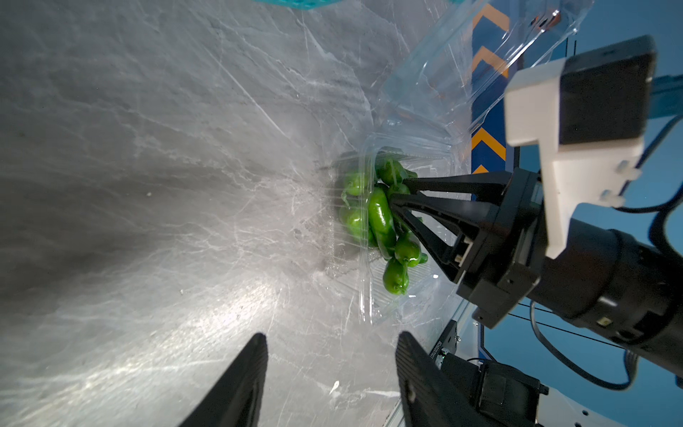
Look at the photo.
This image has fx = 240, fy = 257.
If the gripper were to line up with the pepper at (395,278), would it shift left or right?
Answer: Aligning the TCP with the pepper at (395,278) requires a shift to the right.
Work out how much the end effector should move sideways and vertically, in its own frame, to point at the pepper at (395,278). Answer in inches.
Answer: Aligning the claw with the pepper at (395,278) in the tool frame takes 2.0 in to the right and 2.1 in down.
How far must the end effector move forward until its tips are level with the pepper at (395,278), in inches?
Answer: The forward distance from the fingertips along the gripper's pointing direction to the pepper at (395,278) is 3.8 in.
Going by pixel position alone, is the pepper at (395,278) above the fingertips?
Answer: Yes.
